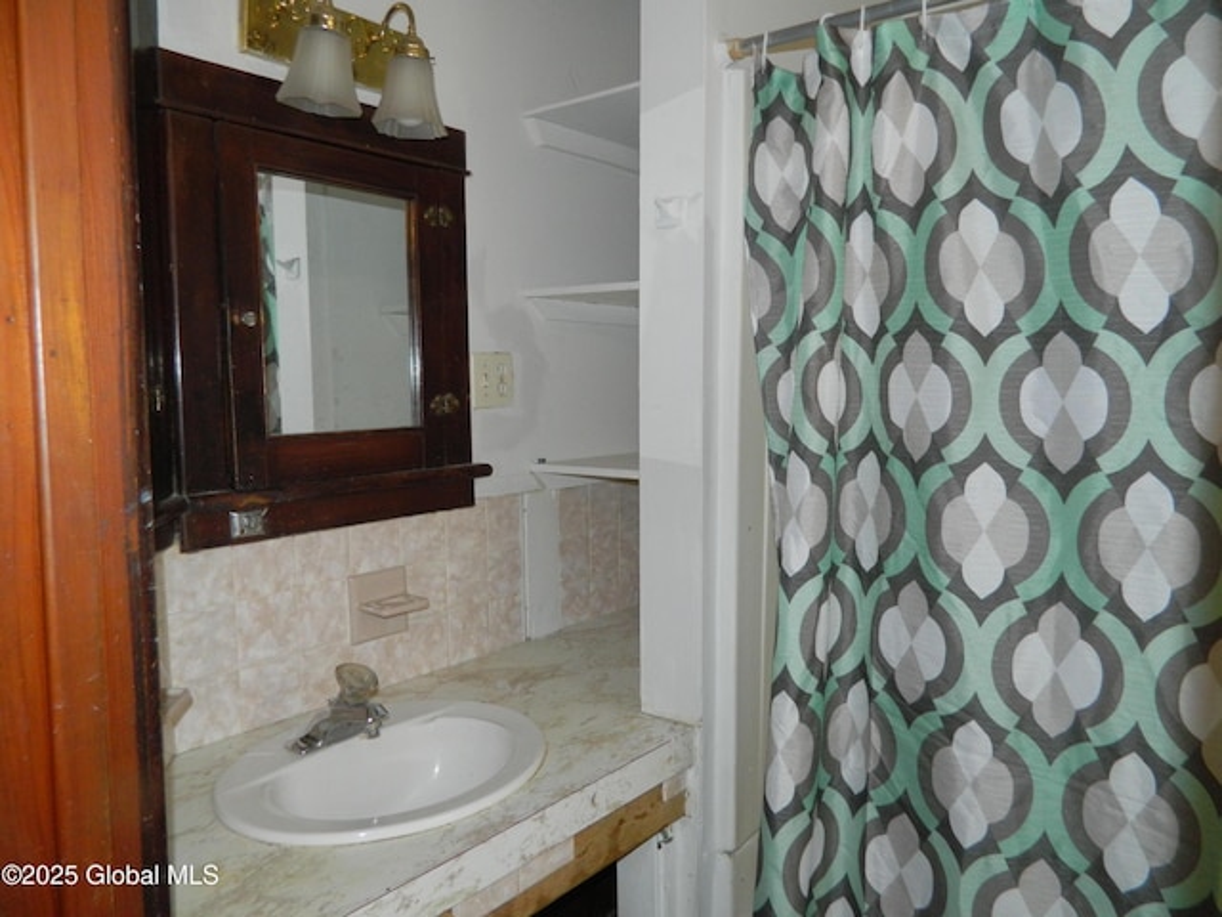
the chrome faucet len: 0.16 m
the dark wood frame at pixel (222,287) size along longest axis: 0.71 m
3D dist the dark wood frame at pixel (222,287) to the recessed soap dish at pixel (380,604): 0.58 m
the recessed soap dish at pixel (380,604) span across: 0.13 m
